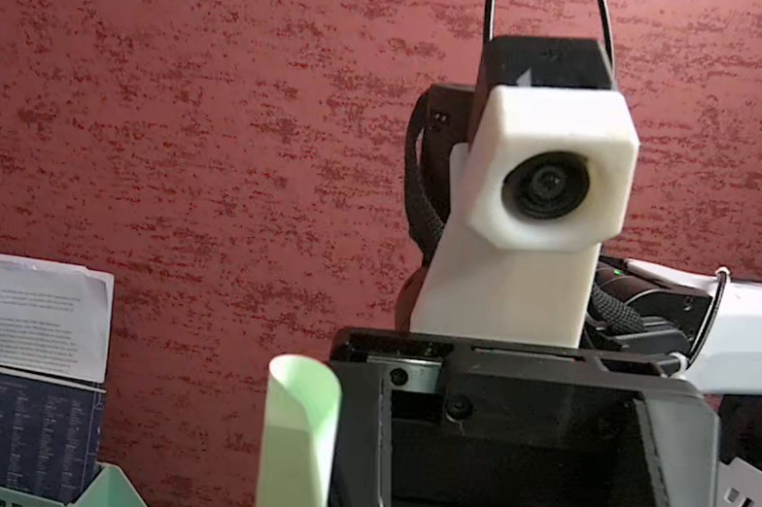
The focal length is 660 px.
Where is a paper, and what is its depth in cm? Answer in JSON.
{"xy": [6, 310], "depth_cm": 73.0}
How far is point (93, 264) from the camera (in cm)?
77.7
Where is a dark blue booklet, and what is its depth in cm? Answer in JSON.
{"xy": [39, 443], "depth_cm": 73.1}
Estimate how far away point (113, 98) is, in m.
0.715
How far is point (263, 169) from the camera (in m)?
0.718
